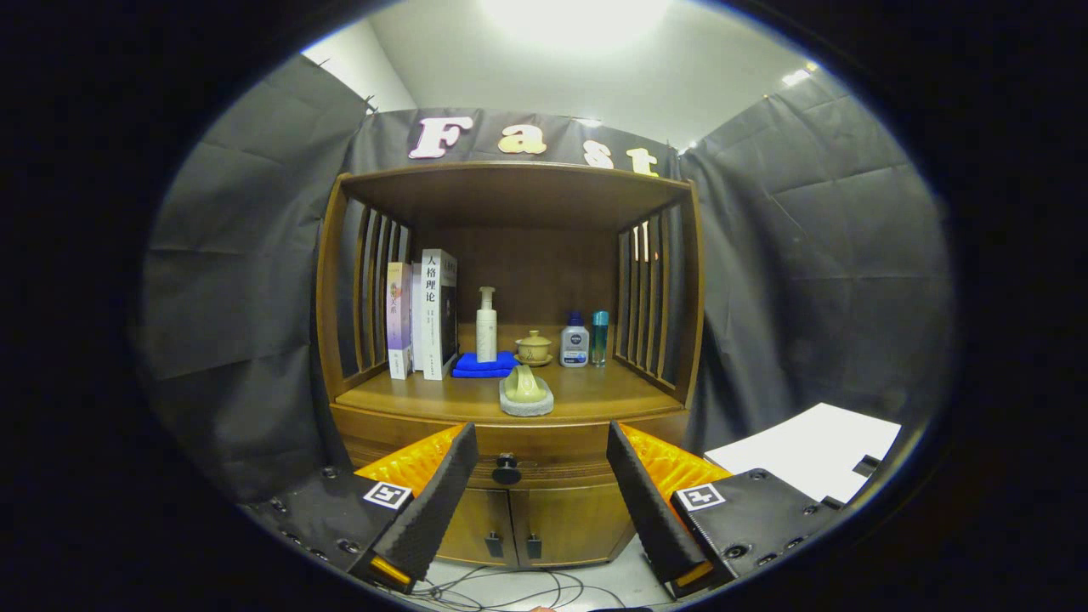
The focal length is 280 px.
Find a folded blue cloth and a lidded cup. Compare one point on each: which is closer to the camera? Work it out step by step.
Folded blue cloth: at (483, 365), depth ~ 51.6 cm
Lidded cup: at (534, 347), depth ~ 58.8 cm
Depths: 51.6 < 58.8
Answer: folded blue cloth
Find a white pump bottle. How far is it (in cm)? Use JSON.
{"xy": [486, 325], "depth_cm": 56.9}
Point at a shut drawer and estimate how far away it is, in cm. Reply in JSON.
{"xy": [544, 455], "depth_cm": 33.1}
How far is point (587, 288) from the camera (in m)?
0.697
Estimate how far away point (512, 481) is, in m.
0.287
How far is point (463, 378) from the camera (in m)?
0.495
